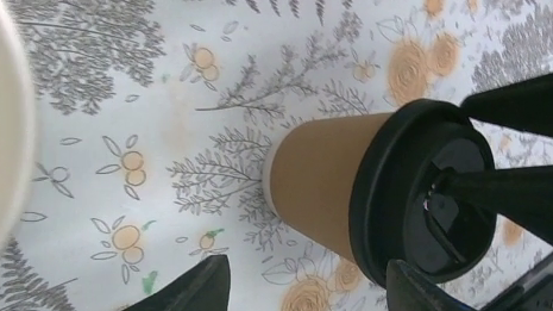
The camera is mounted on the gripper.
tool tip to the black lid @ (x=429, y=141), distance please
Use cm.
My estimate: 7.7 centimeters.
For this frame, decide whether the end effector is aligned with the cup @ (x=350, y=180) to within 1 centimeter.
no
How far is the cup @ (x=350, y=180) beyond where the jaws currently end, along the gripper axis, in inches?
I'd say 2.0 inches.
